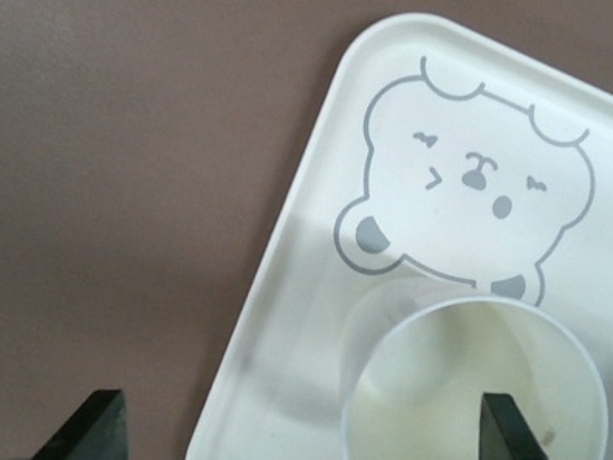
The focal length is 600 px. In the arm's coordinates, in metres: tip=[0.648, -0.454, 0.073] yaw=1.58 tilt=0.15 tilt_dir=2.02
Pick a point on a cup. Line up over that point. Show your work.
Cup: at (431, 346)
Spot straight below the gripper: (290, 350)
Offset right in the image ~ 0.057 m
Offset up in the image ~ -0.001 m
Image right, in the arm's axes = (cos(yaw), sin(yaw)) = (cos(1.58), sin(1.58)) = (-0.009, 1.000)
Image up, in the arm's axes = (-sin(yaw), cos(yaw)) = (-1.000, -0.009)
Move = offset right * image right + offset up * image up = 0.057 * (-0.009, 1.000) + (-0.001) * (-1.000, -0.009) = (0.000, 0.057) m
New position = tip + move = (0.648, -0.454) + (0.000, 0.057) = (0.648, -0.397) m
Distance to move = sqrt(0.000**2 + 0.057**2) = 0.057 m
Lined up to begin with (within 0.02 m)? 0.057 >= 0.02, so no
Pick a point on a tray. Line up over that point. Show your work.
Tray: at (462, 161)
Spot straight below the gripper: (290, 350)
Offset right in the image ~ 0.072 m
Offset up in the image ~ 0.074 m
Image right, in the arm's axes = (cos(yaw), sin(yaw)) = (cos(1.58), sin(1.58)) = (-0.009, 1.000)
Image up, in the arm's axes = (-sin(yaw), cos(yaw)) = (-1.000, -0.009)
Move = offset right * image right + offset up * image up = 0.072 * (-0.009, 1.000) + 0.074 * (-1.000, -0.009) = (-0.075, 0.071) m
New position = tip + move = (0.648, -0.454) + (-0.075, 0.071) = (0.573, -0.383) m
Distance to move = sqrt((-0.075)**2 + 0.071**2) = 0.103 m
Lined up to begin with (within 0.02 m)? 0.103 >= 0.02, so no
